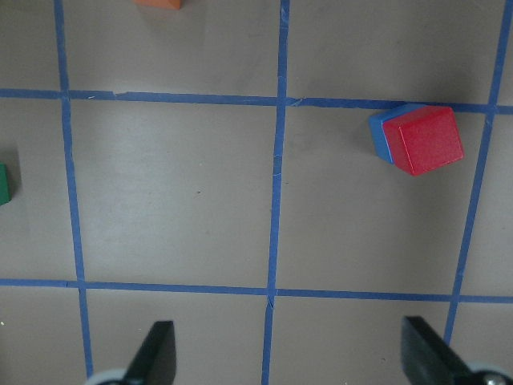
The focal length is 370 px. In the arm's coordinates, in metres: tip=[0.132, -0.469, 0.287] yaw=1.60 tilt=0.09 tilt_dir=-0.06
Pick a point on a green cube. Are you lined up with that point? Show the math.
Green cube: at (4, 188)
Going straight down, the gripper lands at: (271, 196)
Offset right in the image ≈ -0.316 m
Offset up in the image ≈ 0.017 m
Image right, in the arm's axes = (cos(yaw), sin(yaw)) = (cos(1.60), sin(1.60)) = (-0.029, 1.000)
Image up, in the arm's axes = (-sin(yaw), cos(yaw)) = (-1.000, -0.029)
Move = offset right × image right + offset up × image up = -0.316 × (-0.029, 1.000) + 0.017 × (-1.000, -0.029) = (-0.008, -0.316) m
New position = tip + move = (0.132, -0.469) + (-0.008, -0.316) = (0.124, -0.785) m
Length of the move = √((-0.008)² + (-0.316)²) = 0.316 m
Lined up (within 0.02 m)? 0.316 ≥ 0.02, so no
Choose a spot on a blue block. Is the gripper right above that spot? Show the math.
Blue block: at (377, 120)
Going straight down, the gripper lands at: (271, 196)
Offset right in the image ≈ 0.110 m
Offset up in the image ≈ 0.087 m
Image right, in the arm's axes = (cos(yaw), sin(yaw)) = (cos(1.60), sin(1.60)) = (-0.029, 1.000)
Image up, in the arm's axes = (-sin(yaw), cos(yaw)) = (-1.000, -0.029)
Move = offset right × image right + offset up × image up = 0.110 × (-0.029, 1.000) + 0.087 × (-1.000, -0.029) = (-0.090, 0.107) m
New position = tip + move = (0.132, -0.469) + (-0.090, 0.107) = (0.042, -0.362) m
Length of the move = √((-0.090)² + 0.107²) = 0.140 m
Lined up (within 0.02 m)? 0.140 ≥ 0.02, so no
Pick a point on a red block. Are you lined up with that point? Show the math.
Red block: at (422, 136)
Going straight down, the gripper lands at: (271, 196)
Offset right in the image ≈ 0.133 m
Offset up in the image ≈ 0.072 m
Image right, in the arm's axes = (cos(yaw), sin(yaw)) = (cos(1.60), sin(1.60)) = (-0.029, 1.000)
Image up, in the arm's axes = (-sin(yaw), cos(yaw)) = (-1.000, -0.029)
Move = offset right × image right + offset up × image up = 0.133 × (-0.029, 1.000) + 0.072 × (-1.000, -0.029) = (-0.076, 0.131) m
New position = tip + move = (0.132, -0.469) + (-0.076, 0.131) = (0.056, -0.338) m
Length of the move = √((-0.076)² + 0.131²) = 0.151 m
Lined up (within 0.02 m)? 0.151 ≥ 0.02, so no
